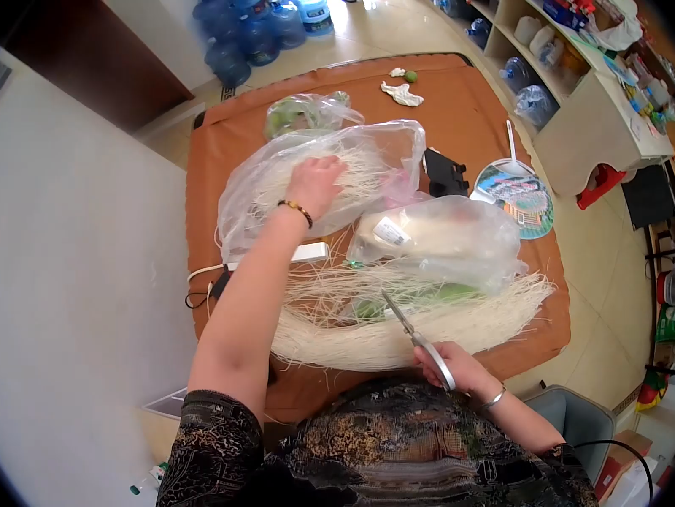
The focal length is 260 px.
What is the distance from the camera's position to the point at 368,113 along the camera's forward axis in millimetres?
628

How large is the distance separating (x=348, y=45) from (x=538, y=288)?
90.45 inches

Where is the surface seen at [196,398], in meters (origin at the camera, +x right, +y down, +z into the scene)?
(-0.136, 0.140, 0.196)

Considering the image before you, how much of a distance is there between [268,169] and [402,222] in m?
0.26

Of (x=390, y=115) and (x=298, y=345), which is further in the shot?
(x=390, y=115)

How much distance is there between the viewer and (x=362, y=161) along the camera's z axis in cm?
53.2

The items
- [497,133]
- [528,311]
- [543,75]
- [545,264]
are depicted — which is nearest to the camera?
[528,311]

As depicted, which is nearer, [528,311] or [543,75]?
[528,311]

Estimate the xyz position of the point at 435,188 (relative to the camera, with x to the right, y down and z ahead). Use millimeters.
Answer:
(225, -149, 555)

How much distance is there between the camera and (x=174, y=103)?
1850 mm

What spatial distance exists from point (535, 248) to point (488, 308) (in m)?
0.24

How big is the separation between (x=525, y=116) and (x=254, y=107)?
60.85 inches

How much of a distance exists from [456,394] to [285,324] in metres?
0.35

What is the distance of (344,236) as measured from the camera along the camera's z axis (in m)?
0.56

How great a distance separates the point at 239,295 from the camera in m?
0.28

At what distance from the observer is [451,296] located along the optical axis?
0.46 metres

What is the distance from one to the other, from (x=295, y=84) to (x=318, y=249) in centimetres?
51.4

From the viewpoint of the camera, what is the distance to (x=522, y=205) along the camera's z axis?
0.51m

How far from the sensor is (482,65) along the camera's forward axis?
52.99 inches

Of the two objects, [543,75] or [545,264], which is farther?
[543,75]

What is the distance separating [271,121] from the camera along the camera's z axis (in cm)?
60.0

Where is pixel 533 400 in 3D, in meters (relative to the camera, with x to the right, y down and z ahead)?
(1.003, 0.745, 0.885)

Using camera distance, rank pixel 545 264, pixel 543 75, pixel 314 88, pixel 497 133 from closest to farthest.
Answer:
pixel 545 264 → pixel 497 133 → pixel 314 88 → pixel 543 75
